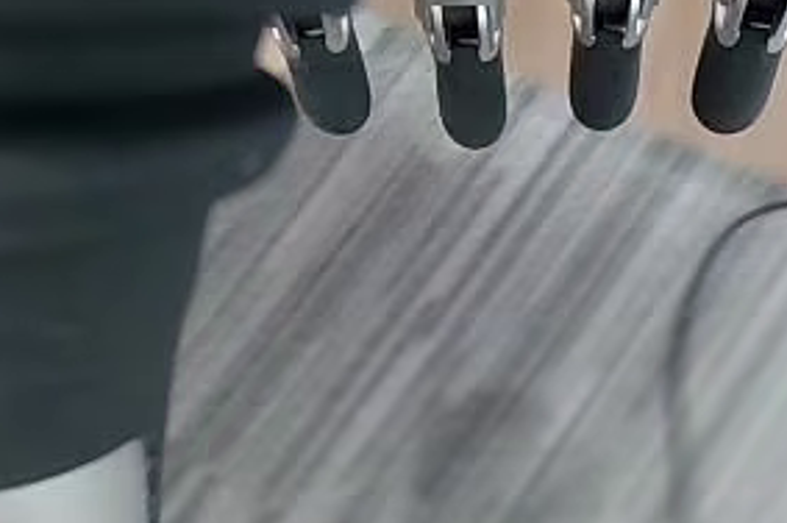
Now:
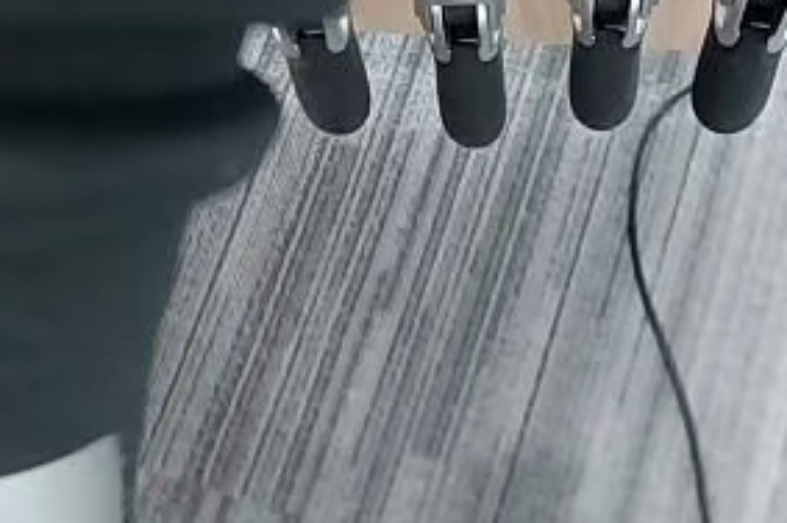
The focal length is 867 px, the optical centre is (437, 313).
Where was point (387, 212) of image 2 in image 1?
[454, 242]
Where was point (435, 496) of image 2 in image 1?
out of view
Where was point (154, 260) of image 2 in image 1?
on the gripper
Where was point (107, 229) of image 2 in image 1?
on the gripper
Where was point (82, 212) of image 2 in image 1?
on the gripper
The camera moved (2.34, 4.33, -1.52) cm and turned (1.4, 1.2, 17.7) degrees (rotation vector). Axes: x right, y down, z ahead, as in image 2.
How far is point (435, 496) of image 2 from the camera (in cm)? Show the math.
In image 1: out of view, so can't triangulate
Depth by eye ≈ 61.3 cm
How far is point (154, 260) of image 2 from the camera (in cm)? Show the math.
In image 1: it moves with the camera, so can't triangulate
Depth by eye ≈ 6.7 cm
